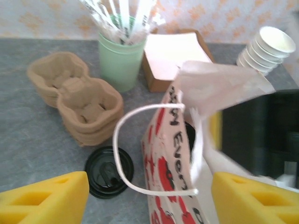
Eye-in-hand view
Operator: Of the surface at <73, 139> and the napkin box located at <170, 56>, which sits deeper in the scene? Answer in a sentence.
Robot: Measured from the camera, the farther of the surface at <73, 139> and the napkin box located at <170, 56> is the napkin box located at <170, 56>.
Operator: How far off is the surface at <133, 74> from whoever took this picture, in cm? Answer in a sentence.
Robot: The surface at <133, 74> is at a depth of 45.7cm.
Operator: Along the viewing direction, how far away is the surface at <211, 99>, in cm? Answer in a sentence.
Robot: From where the picture was taken, the surface at <211, 99> is about 29.4cm away.
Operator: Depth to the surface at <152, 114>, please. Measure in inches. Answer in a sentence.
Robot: The distance from the camera to the surface at <152, 114> is 18.9in.
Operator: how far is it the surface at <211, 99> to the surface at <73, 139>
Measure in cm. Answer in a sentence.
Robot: distance from the surface at <211, 99> to the surface at <73, 139> is roughly 30.0cm
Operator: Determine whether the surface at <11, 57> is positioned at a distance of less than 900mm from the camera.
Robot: yes
